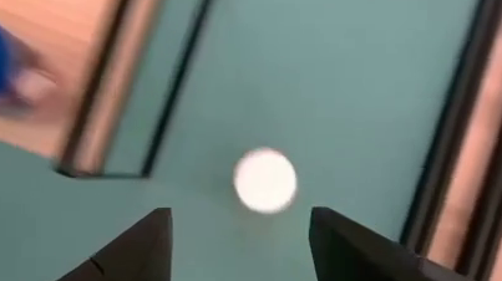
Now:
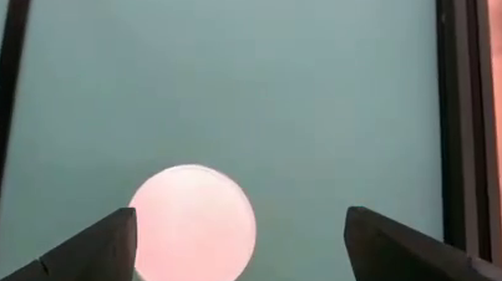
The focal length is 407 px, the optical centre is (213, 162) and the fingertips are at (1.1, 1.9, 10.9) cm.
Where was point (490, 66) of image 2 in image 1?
[468, 133]
